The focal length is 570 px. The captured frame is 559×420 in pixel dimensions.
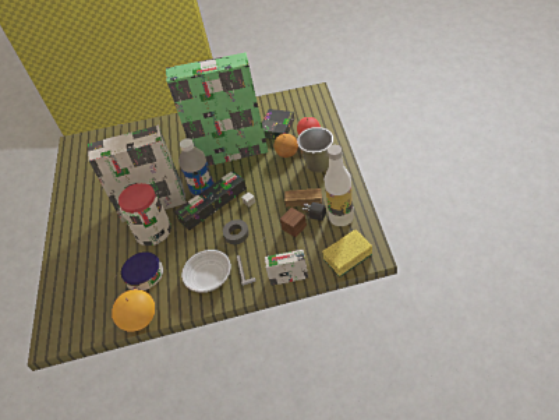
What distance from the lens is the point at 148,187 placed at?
133.8 centimetres

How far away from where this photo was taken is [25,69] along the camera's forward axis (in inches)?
105.92

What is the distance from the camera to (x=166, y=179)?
1.398 meters

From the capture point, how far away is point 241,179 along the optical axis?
4.755 ft

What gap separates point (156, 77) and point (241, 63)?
5.302 feet

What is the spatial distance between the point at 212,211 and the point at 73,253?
13.09 inches

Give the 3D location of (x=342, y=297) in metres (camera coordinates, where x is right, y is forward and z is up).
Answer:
(0.253, 2.281, -0.344)

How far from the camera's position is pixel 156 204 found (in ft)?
4.381

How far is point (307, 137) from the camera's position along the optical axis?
1468mm

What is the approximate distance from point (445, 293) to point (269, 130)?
3.590 feet

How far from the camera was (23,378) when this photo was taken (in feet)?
7.527

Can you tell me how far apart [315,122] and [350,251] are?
0.422m

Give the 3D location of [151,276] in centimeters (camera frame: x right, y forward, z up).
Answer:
(-27.6, 131.2, -14.1)

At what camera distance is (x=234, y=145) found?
59.47 inches

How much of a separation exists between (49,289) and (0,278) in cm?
139.5

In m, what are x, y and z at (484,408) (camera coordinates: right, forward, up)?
(0.698, 1.933, -0.670)

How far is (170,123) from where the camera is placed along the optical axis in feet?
5.517
